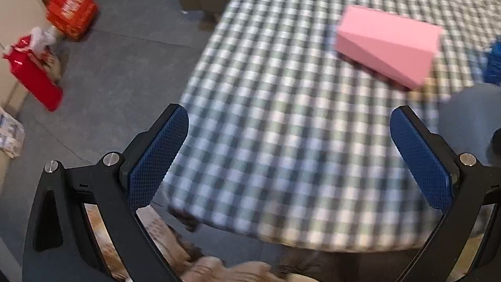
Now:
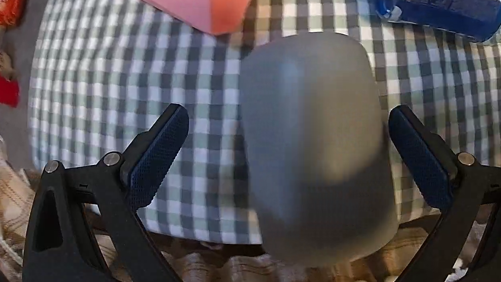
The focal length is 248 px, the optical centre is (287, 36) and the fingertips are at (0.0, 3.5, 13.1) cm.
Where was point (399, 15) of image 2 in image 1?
out of view
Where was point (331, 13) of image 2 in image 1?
[466, 86]
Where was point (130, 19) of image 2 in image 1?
[330, 70]
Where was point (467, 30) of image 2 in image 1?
out of view
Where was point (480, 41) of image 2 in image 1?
out of view
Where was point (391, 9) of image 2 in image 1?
out of view
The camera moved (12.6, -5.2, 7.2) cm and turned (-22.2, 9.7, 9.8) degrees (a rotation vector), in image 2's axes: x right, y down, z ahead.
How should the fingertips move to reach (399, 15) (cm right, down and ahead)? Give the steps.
Match in image 1: out of view, so can't triangulate
Estimated depth: about 14.2 cm
Right of the camera: about 6.9 cm
Down from the camera: about -1.3 cm
From the fingertips = (right, down, depth) - fingertips = (6.9, -1.3, 14.2) - (0.0, 3.5, 13.1) = (6.9, -4.8, 1.1) cm
If I closed now, would that point be between the fingertips? no
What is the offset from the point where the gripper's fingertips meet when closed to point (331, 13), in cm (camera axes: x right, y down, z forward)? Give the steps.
Match in image 1: (466, 86)
Lens distortion: too large to triangulate
Estimated depth: about 17.9 cm
Right of the camera = (x - centre x) * depth / focal length = (331 - 287) * 17.9 / 248 = 3.2 cm
Down from the camera = (y - centre y) * depth / focal length = (13 - 36) * 17.9 / 248 = -1.7 cm
From the fingertips = (right, down, depth) - fingertips = (3.2, -1.7, 17.9) - (0.0, 3.5, 13.1) = (3.2, -5.2, 4.8) cm
If I closed now, would that point be between the fingertips? no
